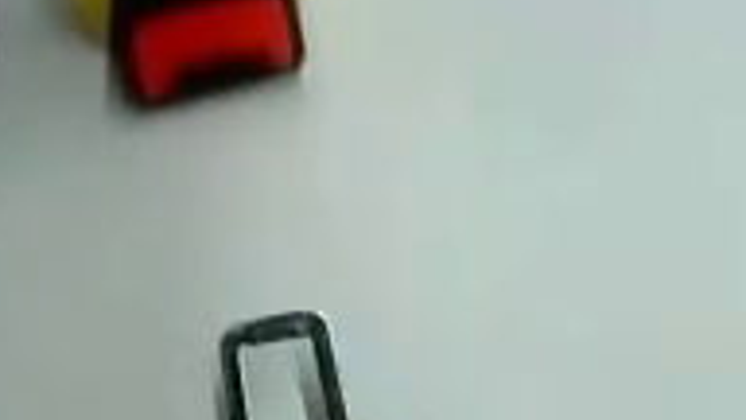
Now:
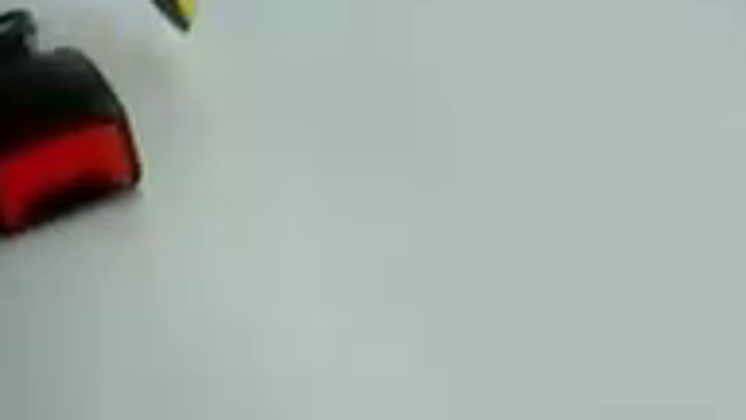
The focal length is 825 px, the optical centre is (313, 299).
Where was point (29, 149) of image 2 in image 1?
[179, 20]
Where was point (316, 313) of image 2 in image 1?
[485, 217]
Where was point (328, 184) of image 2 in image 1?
[506, 83]
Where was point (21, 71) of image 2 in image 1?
out of view
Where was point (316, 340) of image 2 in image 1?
[483, 247]
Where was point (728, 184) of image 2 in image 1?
out of view
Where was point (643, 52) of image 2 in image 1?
out of view
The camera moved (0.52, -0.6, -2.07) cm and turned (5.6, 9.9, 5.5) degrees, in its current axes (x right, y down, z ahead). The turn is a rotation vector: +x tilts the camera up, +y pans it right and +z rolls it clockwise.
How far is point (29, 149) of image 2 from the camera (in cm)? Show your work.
In image 1: (179, 20)
Lens distortion: too large to triangulate
Estimated depth ≈ 22.7 cm
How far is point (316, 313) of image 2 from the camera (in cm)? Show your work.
In image 1: (485, 217)
Lens distortion: small
Corrected for the turn = (485, 217) rotated by (-5.6, -9.9, -5.5) degrees = (335, 290)
Disparity in y = 290 − 313 = -23 px
Pixels from centre = 290 − 299 = -9 px
Depth = (focal length × move down − pixels from centre × move ahead) / disparity = (825 × (-0.6) − (-9) × (-2.07)) / (-23) = (-495 − 18.63) / (-23) = -513.63 / (-23) = 22.3 cm
